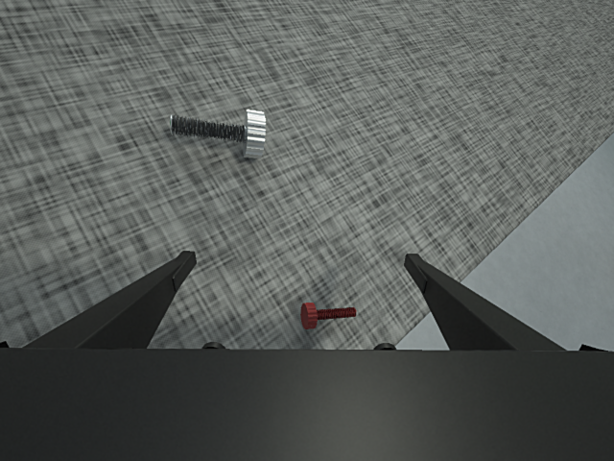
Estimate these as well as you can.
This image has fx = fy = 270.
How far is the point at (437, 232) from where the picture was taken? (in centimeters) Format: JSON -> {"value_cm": 21.7}
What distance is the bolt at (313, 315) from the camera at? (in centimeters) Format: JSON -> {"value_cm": 15.0}
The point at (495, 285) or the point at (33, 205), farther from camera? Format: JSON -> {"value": "point at (495, 285)"}
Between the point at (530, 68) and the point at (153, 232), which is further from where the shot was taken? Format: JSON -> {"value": "point at (530, 68)"}
